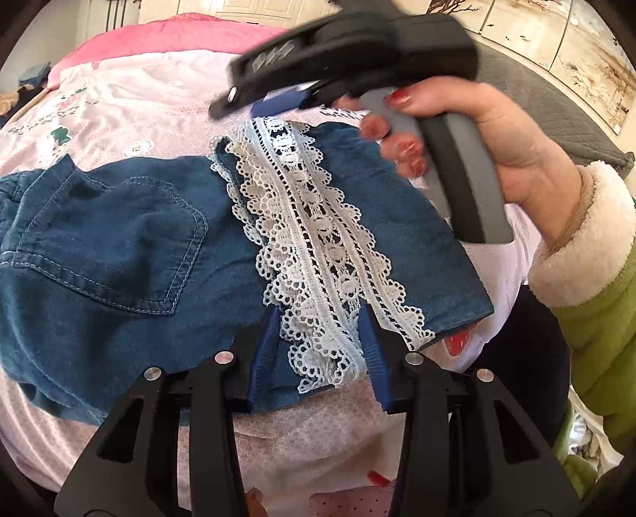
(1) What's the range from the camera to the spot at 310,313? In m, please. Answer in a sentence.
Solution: The spot at 310,313 lies at roughly 0.116 metres from the camera.
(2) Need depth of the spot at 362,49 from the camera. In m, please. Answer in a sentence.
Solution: Looking through the camera, the spot at 362,49 is about 0.077 metres away.
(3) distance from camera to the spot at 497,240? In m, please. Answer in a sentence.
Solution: The z-distance from the camera to the spot at 497,240 is 0.114 metres.
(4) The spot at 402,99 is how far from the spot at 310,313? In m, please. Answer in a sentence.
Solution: The distance of the spot at 310,313 from the spot at 402,99 is about 0.120 metres.
